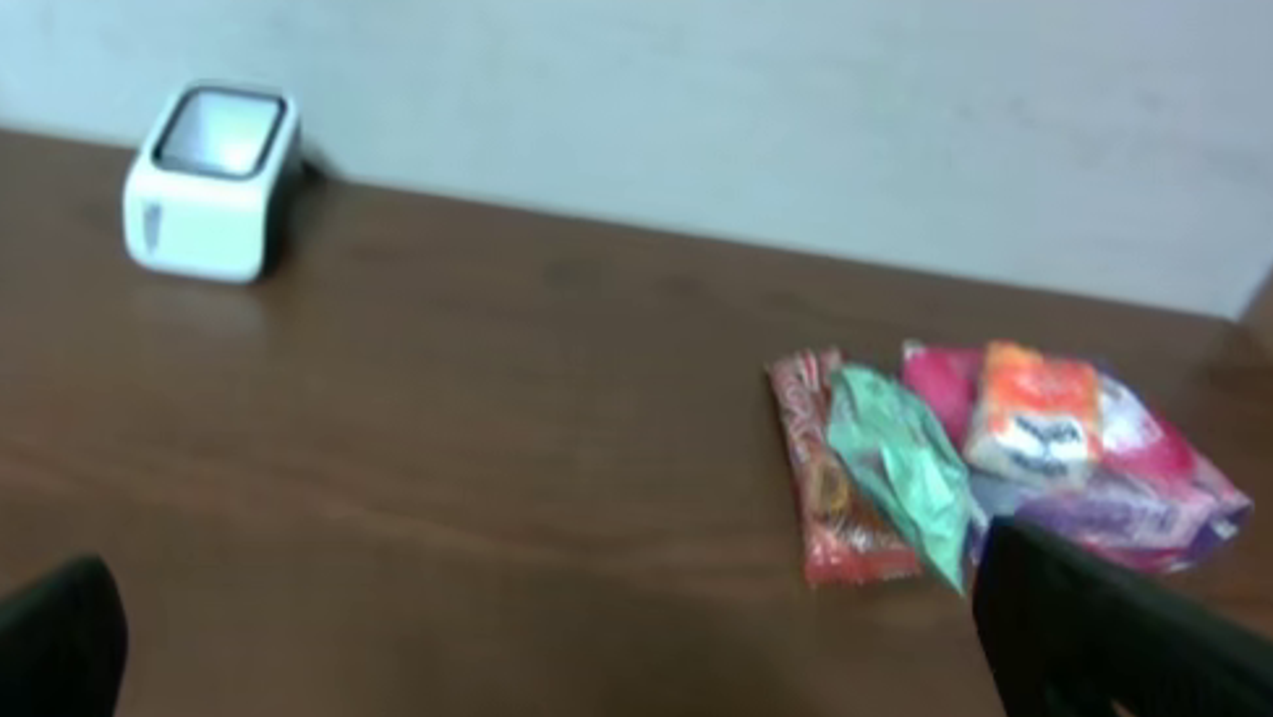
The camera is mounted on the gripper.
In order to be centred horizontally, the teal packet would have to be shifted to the left.
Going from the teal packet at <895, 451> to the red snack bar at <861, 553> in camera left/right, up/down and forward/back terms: 2cm left, 5cm down and 2cm back.
